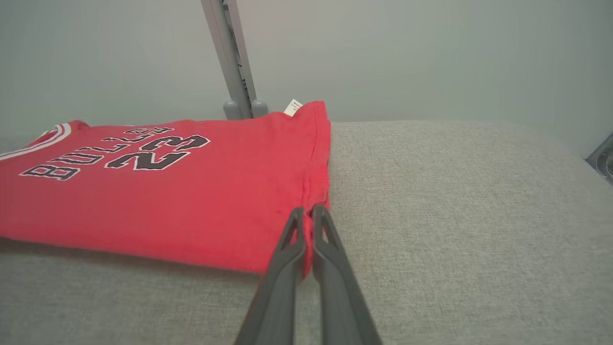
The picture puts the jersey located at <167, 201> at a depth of 17.9 centimeters.
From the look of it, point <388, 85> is 53.1 centimeters from the camera.
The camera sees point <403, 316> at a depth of 14.0 centimeters.
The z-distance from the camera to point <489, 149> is 25.3 centimeters.
